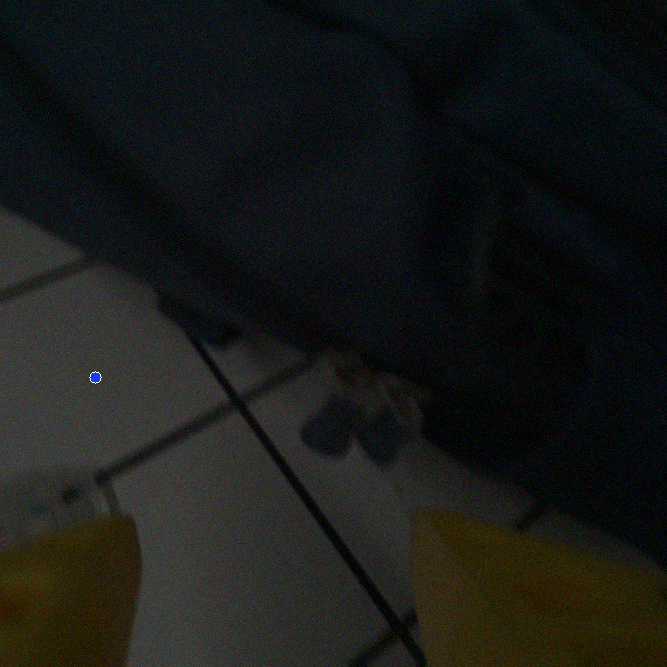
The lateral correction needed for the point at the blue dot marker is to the left.
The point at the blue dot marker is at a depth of 22.6 cm.
